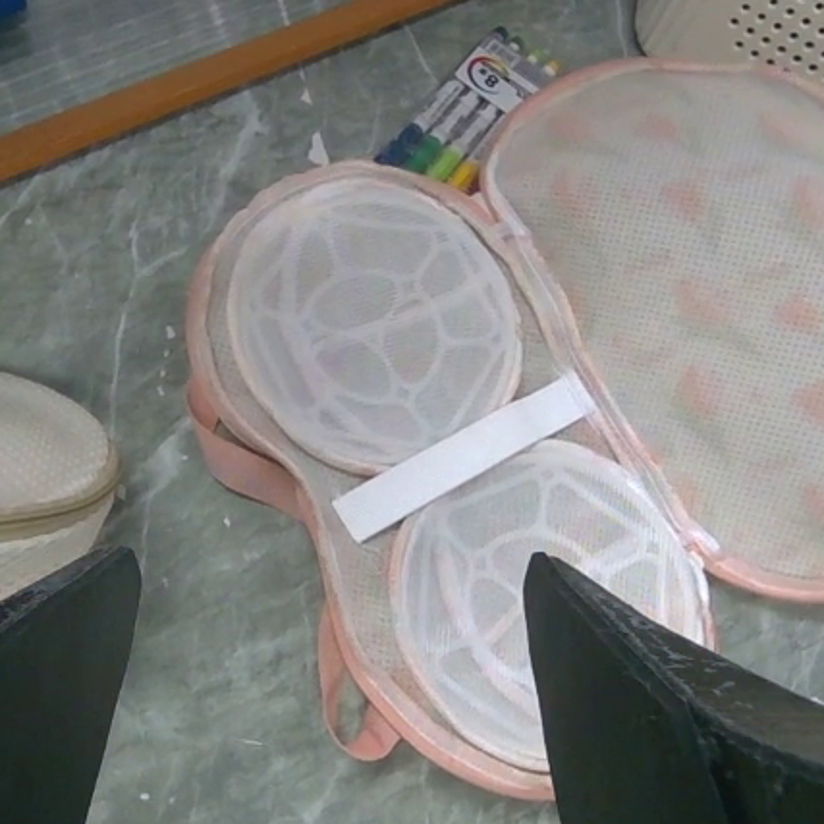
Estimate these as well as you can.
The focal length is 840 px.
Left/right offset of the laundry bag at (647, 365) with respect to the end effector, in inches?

Just about 5.8 in right.

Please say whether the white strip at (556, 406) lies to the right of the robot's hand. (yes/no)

yes

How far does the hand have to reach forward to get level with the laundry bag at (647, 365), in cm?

Approx. 22.8 cm.

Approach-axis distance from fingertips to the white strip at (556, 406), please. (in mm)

202 mm ahead.

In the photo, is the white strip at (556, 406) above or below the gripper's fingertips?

The white strip at (556, 406) appears above the gripper's fingertips in the photo.

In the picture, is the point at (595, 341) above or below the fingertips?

In the picture, the point at (595, 341) is above the fingertips.

